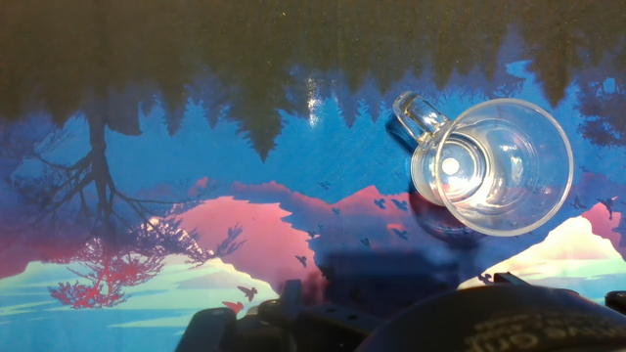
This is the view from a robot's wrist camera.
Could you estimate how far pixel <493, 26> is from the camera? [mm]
~418 mm
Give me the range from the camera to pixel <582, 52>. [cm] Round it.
~42 cm
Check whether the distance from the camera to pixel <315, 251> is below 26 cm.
nope
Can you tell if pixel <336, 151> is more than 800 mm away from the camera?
nope
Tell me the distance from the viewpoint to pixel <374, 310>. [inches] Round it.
~17 in
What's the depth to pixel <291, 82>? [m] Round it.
~0.42 m
